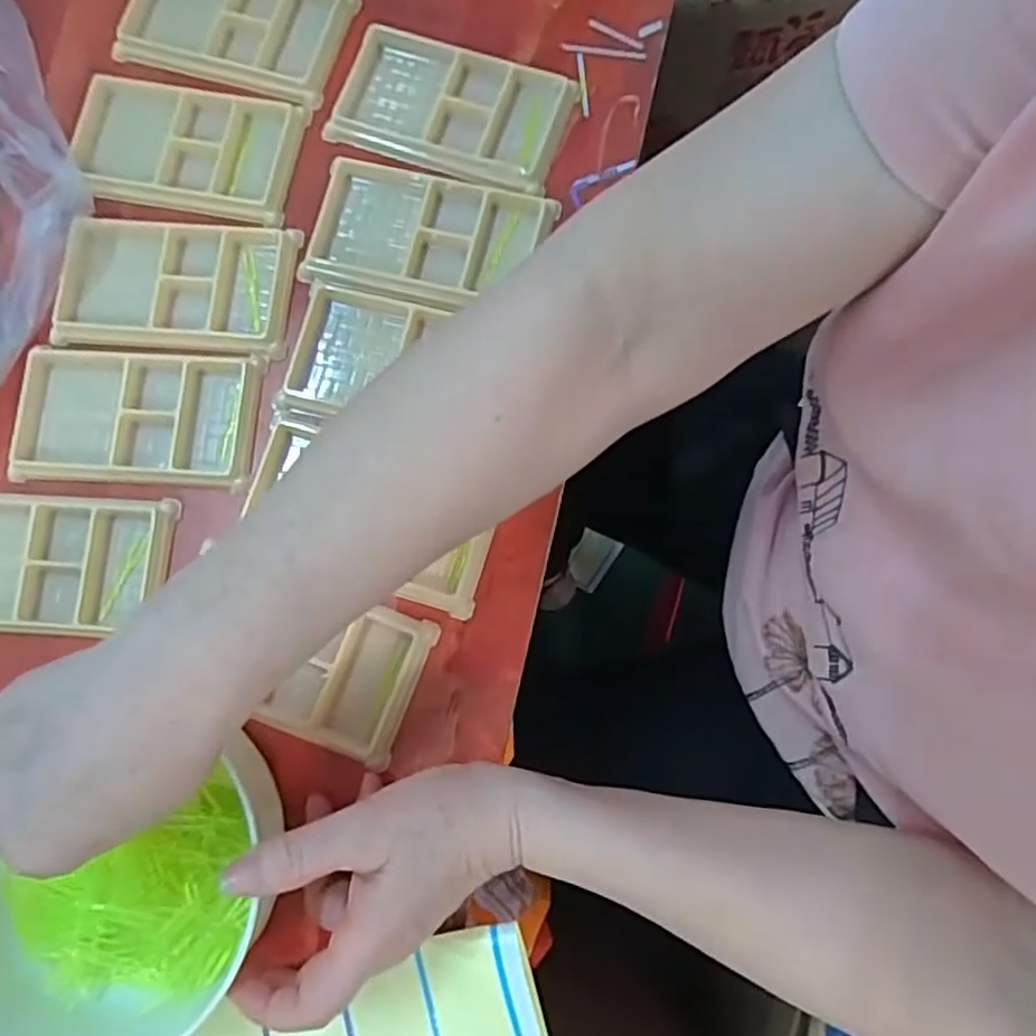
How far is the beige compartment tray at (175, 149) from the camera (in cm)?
43.3
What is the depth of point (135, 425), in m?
0.403
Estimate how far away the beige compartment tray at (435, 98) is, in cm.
43.2
